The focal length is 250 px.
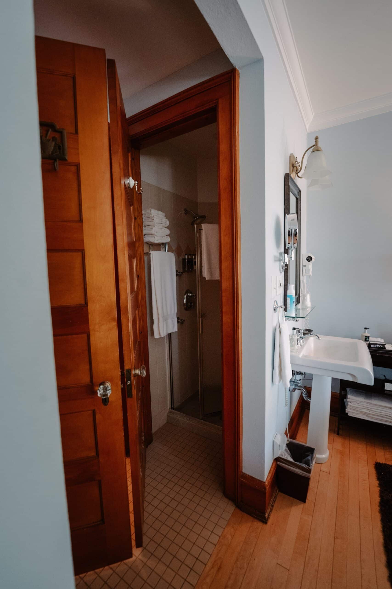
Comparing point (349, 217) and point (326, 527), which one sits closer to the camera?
point (326, 527)

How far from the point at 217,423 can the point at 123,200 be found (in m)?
2.08

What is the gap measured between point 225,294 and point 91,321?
696 mm

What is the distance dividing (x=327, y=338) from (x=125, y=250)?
182cm

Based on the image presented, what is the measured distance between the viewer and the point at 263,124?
1208mm

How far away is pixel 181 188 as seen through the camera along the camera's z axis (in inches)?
98.8

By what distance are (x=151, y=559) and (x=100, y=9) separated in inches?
103

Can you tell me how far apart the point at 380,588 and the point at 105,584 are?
120 cm

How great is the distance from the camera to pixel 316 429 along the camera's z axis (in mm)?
1783

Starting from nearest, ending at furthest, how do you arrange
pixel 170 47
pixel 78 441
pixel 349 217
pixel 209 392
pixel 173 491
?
pixel 78 441 → pixel 170 47 → pixel 173 491 → pixel 349 217 → pixel 209 392

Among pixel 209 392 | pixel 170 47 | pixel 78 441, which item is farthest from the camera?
pixel 209 392

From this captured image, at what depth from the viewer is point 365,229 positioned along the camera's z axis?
2.18 m

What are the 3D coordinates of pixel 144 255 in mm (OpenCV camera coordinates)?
(-420, -314, 2031)

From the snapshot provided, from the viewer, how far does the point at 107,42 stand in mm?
1336

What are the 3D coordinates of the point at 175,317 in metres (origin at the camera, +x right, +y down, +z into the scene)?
(-0.19, 0.21, 2.27)

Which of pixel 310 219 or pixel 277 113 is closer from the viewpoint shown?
pixel 277 113

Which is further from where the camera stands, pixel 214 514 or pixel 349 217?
pixel 349 217

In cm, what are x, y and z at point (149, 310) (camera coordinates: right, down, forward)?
(-40, 13, 212)

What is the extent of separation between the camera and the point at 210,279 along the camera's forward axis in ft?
7.67

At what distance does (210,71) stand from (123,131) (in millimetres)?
613

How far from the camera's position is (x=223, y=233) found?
1.35 m

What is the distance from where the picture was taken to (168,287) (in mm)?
2182

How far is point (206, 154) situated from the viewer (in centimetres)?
264
